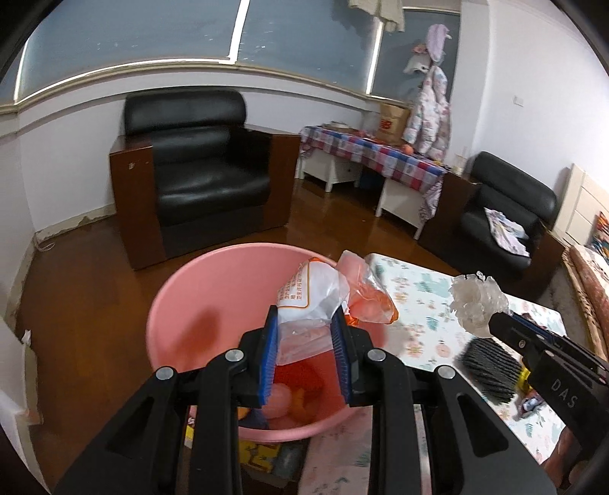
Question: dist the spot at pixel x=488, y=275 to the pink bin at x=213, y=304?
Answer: 143.8 cm.

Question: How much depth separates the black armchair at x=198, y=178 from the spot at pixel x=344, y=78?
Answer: 87.4 cm.

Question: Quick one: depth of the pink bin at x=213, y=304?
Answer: 27.5 cm.

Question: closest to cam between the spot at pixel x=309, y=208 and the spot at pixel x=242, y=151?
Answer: The spot at pixel x=242, y=151.

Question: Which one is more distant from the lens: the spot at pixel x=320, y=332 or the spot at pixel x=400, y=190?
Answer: The spot at pixel x=400, y=190.

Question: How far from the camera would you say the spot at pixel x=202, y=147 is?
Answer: 116.3 cm.

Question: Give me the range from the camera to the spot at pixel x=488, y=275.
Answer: 107.2 cm.

